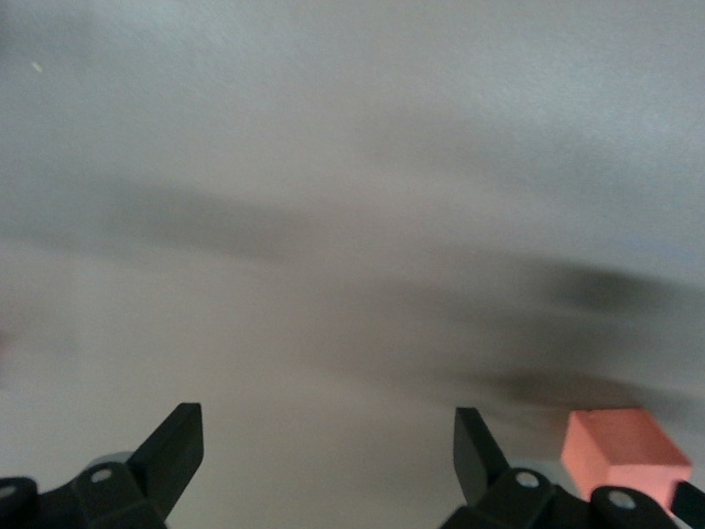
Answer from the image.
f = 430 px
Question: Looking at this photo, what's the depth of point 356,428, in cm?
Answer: 37.1 cm

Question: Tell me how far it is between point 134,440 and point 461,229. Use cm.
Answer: 33.4 cm

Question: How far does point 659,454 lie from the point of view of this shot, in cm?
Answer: 30.9 cm

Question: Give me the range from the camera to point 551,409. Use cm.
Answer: 36.1 cm

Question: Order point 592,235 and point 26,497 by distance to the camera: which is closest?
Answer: point 26,497

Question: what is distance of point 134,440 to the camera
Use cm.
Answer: 37.8 cm

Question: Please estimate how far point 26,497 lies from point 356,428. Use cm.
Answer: 29.6 cm

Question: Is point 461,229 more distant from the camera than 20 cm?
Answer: yes

